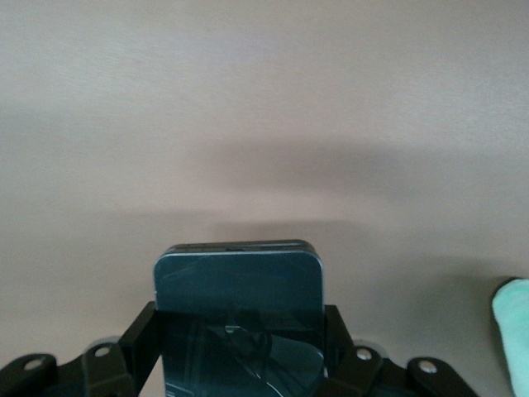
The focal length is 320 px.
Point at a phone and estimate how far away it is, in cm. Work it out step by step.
Position in the image: (240, 303)
Endpoints: (160, 322), (323, 317)
Span in pixels = √((323 - 160)² + (322 - 317)²) = 163 px
Real span ≈ 7.1 cm
Distance = focal length · real span / span in pixels = 320 · 7.1 / 163 = 13.9 cm
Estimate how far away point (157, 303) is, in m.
0.140
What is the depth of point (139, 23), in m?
0.186
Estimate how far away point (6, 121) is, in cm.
19.6
